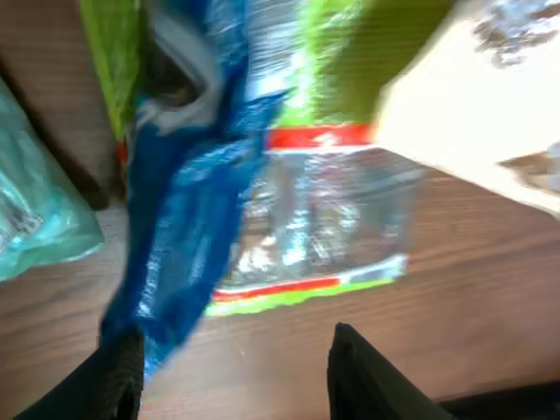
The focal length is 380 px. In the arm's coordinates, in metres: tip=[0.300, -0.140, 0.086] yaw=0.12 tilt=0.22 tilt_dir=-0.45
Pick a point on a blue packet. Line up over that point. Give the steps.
Blue packet: pixel (189, 233)
Spot straight below the gripper: (191, 174)
Gap right in the picture ≈ -0.006 m
Gap up in the picture ≈ 0.014 m (measured parallel to the ground, though from here the point appears below the landing spot)
Picture right, in the arm's axes = (cos(yaw), sin(yaw)) = (cos(0.12), sin(0.12)) = (0.993, 0.120)
Picture up, in the arm's axes = (-sin(yaw), cos(yaw)) = (-0.120, 0.993)
Move = gap right × picture right + gap up × picture up = -0.006 × (0.993, 0.120) + 0.014 × (-0.120, 0.993) = (-0.008, 0.013) m
Target = tip + move = (0.300, -0.140) + (-0.008, 0.013) = (0.292, -0.127) m
Distance to move = √((-0.008)² + 0.013²) = 0.015 m
Lined up before moving (within 0.02 m)? 0.015 < 0.02, so yes
